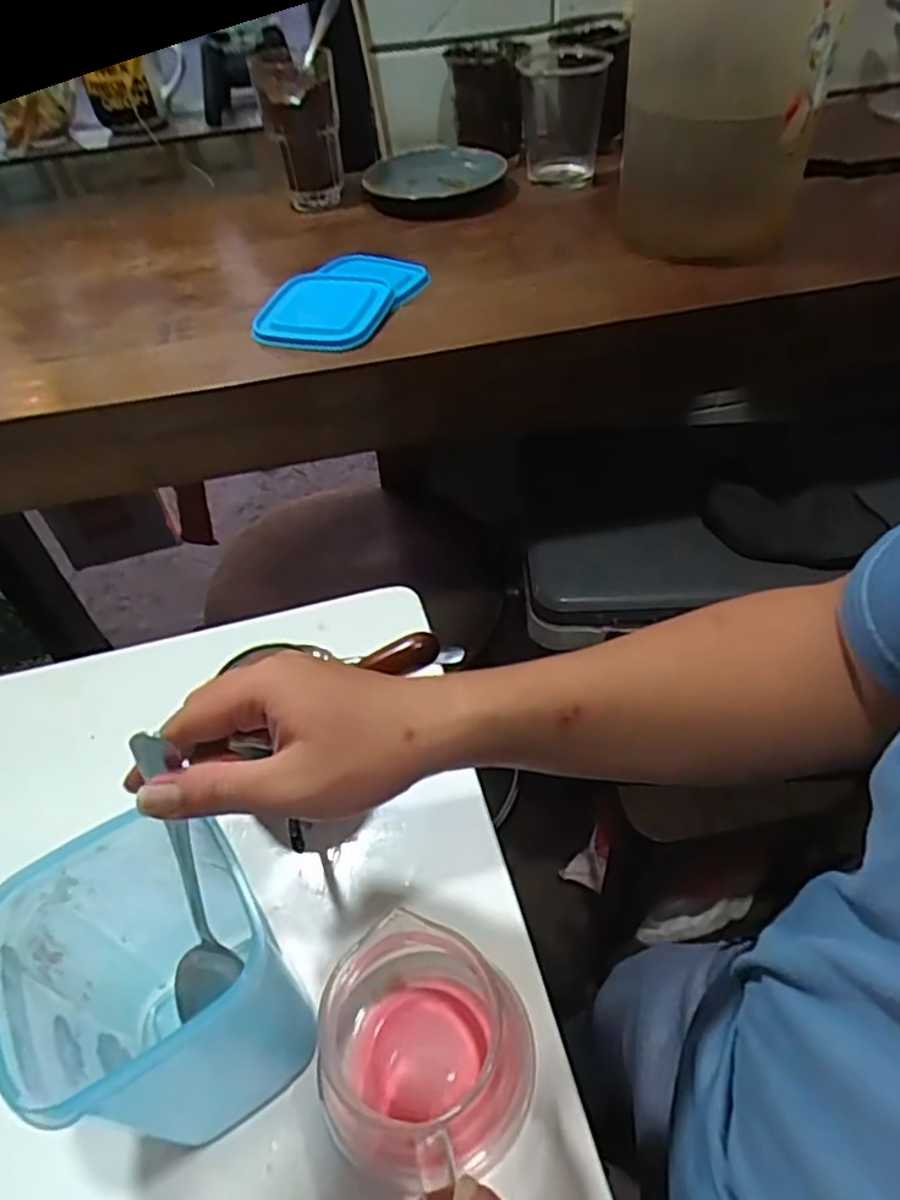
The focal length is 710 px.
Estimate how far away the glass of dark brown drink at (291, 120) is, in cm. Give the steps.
Edges: (285, 49), (306, 212)
Real size ≈ 15.9 cm
Size in the image = √((306 - 285)² + (212 - 49)²) = 164 px
Distance from the camera = focal length · real size / size in the image = 710 · 15.9 / 164 = 68.8 cm
